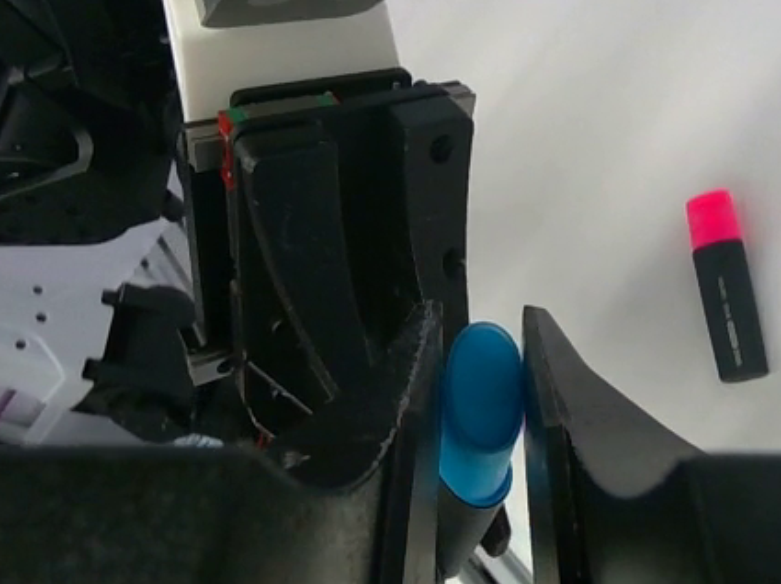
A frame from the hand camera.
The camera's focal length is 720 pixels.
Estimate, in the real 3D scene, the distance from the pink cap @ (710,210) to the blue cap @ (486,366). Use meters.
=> 0.293 m
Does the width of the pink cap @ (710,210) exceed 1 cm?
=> Yes
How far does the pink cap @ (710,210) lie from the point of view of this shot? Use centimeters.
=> 39.5 cm
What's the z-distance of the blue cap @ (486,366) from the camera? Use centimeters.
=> 13.1 cm
